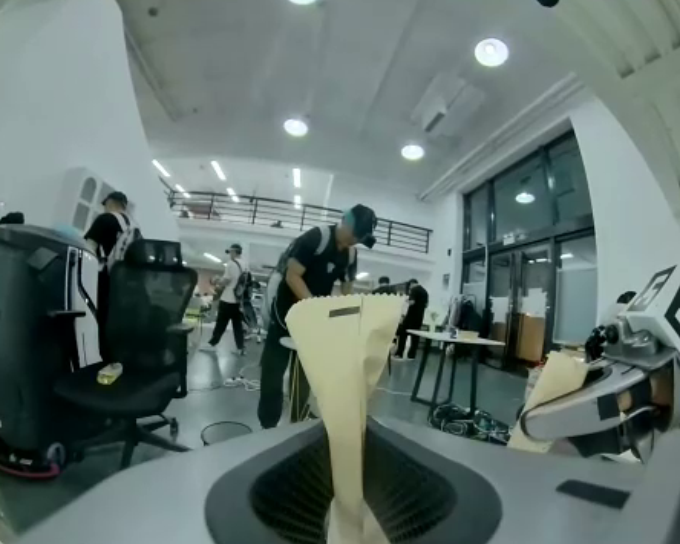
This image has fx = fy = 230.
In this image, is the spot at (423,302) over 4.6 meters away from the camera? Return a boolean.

False

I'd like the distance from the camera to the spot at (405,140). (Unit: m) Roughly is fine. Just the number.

5.8

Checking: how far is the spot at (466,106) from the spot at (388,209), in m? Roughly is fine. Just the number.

3.5

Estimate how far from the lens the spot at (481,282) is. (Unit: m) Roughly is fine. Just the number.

5.0

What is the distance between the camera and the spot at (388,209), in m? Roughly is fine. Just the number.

6.9

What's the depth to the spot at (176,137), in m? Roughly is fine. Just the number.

5.7

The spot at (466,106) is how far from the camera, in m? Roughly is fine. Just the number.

4.1

